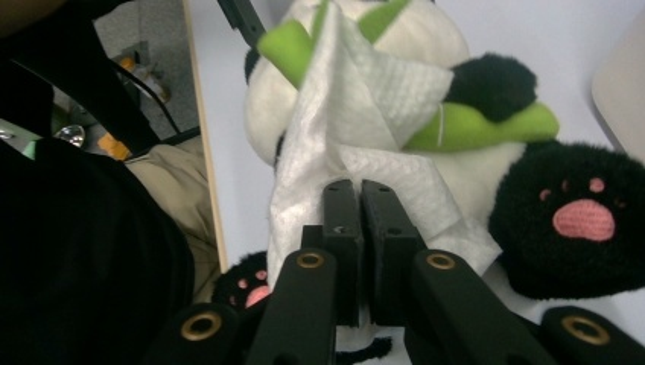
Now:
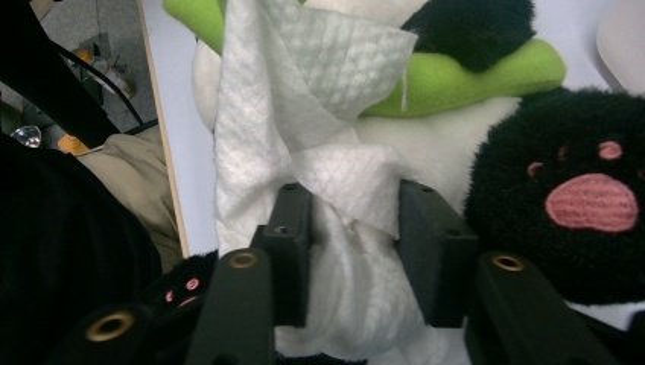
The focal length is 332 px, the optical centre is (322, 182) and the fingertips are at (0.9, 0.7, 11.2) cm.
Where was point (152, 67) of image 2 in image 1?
[198, 81]
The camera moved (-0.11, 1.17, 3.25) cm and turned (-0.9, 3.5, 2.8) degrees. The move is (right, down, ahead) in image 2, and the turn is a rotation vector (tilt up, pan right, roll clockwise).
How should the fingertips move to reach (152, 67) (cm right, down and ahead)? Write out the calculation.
In image 1: (198, 81)
Lens distortion: small
Without the rotation = (198, 81) rotated by (0.9, -3.5, -2.8) degrees = (169, 79)
Disparity in x = 169 - 152 = 17 px
Pixels from centre = 169 - 322 = -153 px
Depth = (focal length * move right - pixels from centre * move ahead) / disparity = (332 * (-0.11) - (-153) * 3.25) / 17 = (-36.52 - (-497.25)) / 17 = 460.73 / 17 = 27.1 cm
Right of the camera ≈ -14.0 cm
Down from the camera ≈ -9.5 cm
From the fingertips = (right, down, depth) - fingertips = (-14.0, -9.5, 27.1) - (0.9, 0.7, 11.2) = (-14.9, -10.2, 15.9) cm
Between the fingers? no
